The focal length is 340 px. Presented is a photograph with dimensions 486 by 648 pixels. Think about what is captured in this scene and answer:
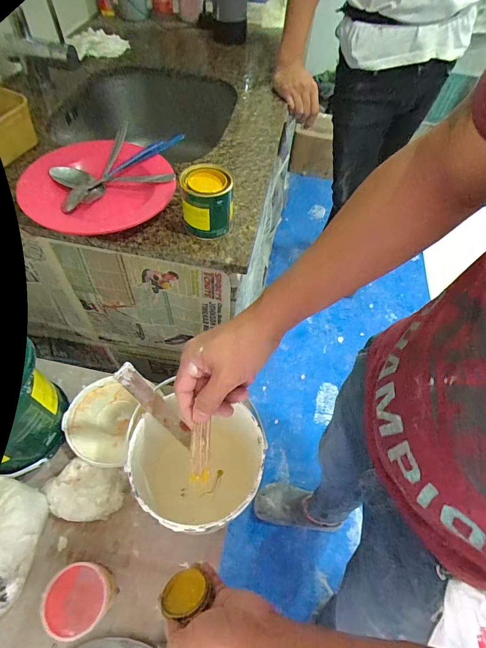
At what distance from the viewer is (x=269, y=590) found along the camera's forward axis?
101.6cm

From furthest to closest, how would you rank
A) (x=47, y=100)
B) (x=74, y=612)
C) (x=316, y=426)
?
(x=316, y=426) → (x=47, y=100) → (x=74, y=612)

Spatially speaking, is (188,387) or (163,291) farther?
(163,291)

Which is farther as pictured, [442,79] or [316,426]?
[316,426]

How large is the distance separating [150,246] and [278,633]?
0.475 metres

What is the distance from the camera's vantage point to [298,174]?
2270mm

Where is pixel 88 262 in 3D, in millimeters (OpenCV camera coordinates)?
(-257, -103, 573)

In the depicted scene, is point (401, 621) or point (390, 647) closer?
point (390, 647)

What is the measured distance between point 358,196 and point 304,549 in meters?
1.120

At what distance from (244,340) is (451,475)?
204 mm

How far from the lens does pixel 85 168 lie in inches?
21.93

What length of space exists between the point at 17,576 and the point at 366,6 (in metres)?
1.425

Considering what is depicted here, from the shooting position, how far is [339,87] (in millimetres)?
1004

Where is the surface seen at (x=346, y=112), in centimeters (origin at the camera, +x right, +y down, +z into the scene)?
(31.5, -64.4, 104.5)

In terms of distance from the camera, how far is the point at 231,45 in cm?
96.4

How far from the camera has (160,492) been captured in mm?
558

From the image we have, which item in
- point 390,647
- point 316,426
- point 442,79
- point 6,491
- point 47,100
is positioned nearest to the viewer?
point 390,647

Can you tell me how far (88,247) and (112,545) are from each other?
0.478 meters

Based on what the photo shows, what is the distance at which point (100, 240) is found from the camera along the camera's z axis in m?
0.495

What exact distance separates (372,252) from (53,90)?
77.6 centimetres

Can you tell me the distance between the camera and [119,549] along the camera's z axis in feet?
1.821

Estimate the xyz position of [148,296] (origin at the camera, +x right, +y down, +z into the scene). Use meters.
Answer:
(-0.173, -0.050, 0.626)

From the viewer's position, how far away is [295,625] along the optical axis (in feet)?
1.140
